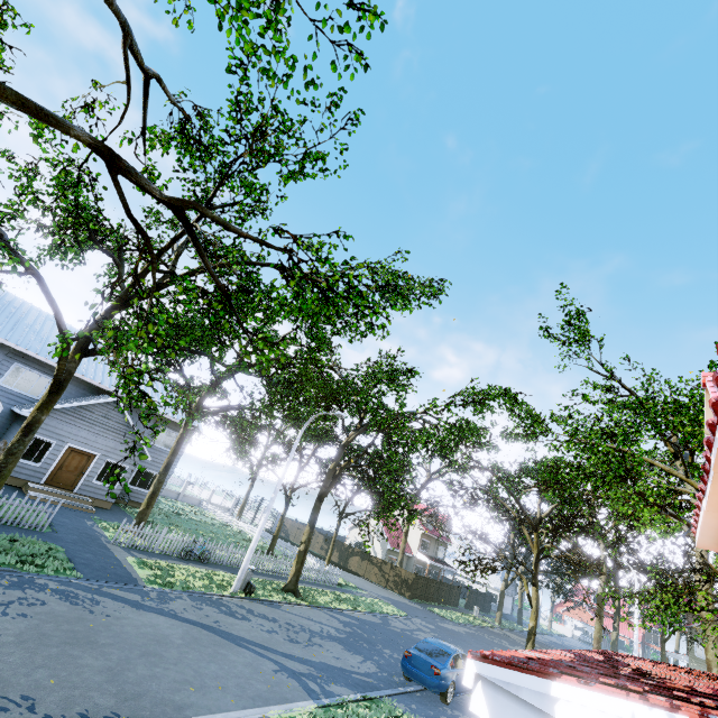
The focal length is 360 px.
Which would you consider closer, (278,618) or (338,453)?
(278,618)

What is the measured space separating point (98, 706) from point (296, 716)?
414 cm

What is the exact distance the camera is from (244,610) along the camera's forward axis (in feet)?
45.6

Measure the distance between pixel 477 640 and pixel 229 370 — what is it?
27.3m

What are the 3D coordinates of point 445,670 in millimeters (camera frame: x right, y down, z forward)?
(2997, 10731, 12375)

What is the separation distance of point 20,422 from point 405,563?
1575 inches

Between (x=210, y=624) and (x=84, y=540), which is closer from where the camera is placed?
(x=210, y=624)

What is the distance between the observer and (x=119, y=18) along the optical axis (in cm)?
672

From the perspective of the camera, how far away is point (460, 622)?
31984 millimetres

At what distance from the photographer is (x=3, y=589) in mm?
8914

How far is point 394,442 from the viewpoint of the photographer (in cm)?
2388

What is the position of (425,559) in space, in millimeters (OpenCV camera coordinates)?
(7926, 23777, 42625)

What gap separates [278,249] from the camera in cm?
667

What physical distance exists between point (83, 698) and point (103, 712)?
0.50 m

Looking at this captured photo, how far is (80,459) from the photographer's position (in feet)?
66.0

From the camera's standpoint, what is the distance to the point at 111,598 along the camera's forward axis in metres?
10.7

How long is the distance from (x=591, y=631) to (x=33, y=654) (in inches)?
3534

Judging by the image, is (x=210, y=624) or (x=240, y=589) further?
(x=240, y=589)

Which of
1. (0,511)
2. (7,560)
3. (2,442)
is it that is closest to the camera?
(7,560)

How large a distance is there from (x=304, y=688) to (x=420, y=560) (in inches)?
1530

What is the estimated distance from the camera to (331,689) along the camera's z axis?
33.8ft

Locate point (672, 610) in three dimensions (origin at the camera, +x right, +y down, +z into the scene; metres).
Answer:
(11.77, 9.45, 13.48)

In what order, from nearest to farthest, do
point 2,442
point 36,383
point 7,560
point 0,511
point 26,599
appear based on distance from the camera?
point 26,599
point 7,560
point 0,511
point 2,442
point 36,383
